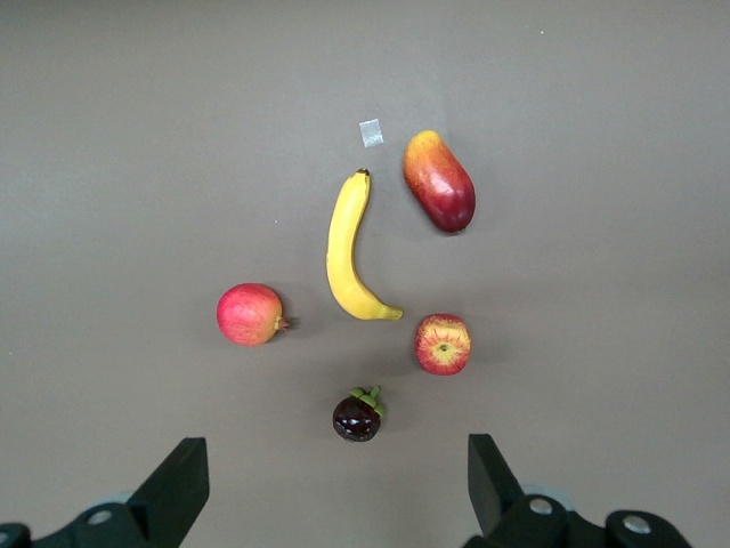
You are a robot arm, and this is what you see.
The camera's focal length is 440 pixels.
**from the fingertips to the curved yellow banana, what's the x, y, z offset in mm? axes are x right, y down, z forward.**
[-14, -103, 368]

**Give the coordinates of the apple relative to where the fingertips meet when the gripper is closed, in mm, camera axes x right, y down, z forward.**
[98, 13, 349]

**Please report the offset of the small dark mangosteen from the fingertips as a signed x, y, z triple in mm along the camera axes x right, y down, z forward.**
[-5, 110, 386]

